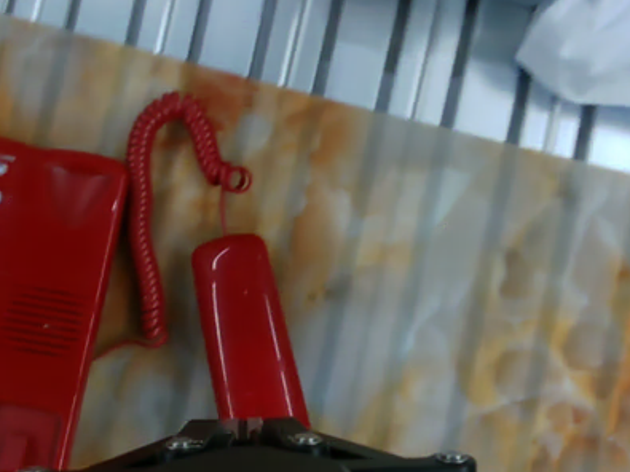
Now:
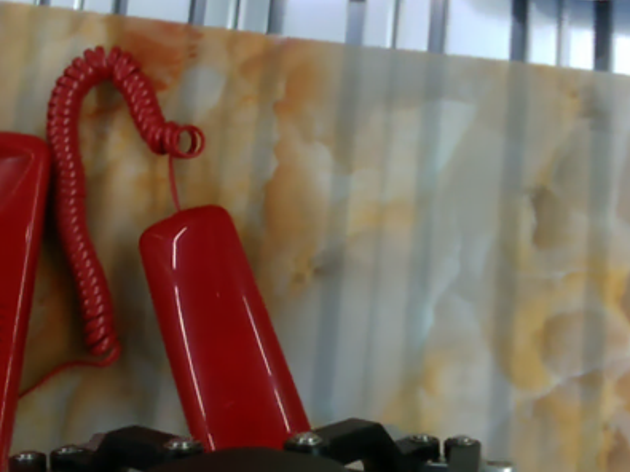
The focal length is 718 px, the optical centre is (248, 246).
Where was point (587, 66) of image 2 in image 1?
[567, 155]
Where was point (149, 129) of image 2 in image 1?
[208, 165]
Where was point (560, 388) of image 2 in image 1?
[505, 407]
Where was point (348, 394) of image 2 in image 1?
[340, 391]
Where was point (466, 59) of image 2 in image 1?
[469, 137]
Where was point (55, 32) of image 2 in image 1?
[138, 71]
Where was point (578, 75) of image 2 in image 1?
[558, 162]
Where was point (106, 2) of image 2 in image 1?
[183, 48]
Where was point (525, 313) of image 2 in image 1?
[486, 346]
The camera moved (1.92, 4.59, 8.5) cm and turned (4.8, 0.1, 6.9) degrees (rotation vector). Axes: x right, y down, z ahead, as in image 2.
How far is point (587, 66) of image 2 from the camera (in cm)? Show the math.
In image 1: (567, 155)
Lens distortion: small
With the camera's turn undone = (567, 155) rotated by (-4.8, -0.1, -6.9) degrees = (553, 178)
Disparity in y = 178 - 66 = 112 px
Pixels from centre = 178 - 246 = -68 px
Depth = (focal length · move down - pixels from centre · move ahead) / disparity = (718 · 4.59 - (-68) · 8.5) / 112 = (3295.62 - (-578)) / 112 = 3873.62 / 112 = 34.6 cm
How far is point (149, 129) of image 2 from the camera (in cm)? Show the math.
In image 1: (208, 165)
Lens distortion: small
With the camera's turn undone = (208, 165) rotated by (-4.8, -0.1, -6.9) degrees = (201, 231)
Disparity in y = 231 - 129 = 102 px
Pixels from centre = 231 - 246 = -15 px
Depth = (focal length · move down - pixels from centre · move ahead) / disparity = (718 · 4.59 - (-15) · 8.5) / 102 = (3295.62 - (-127.5)) / 102 = 3423.12 / 102 = 33.6 cm
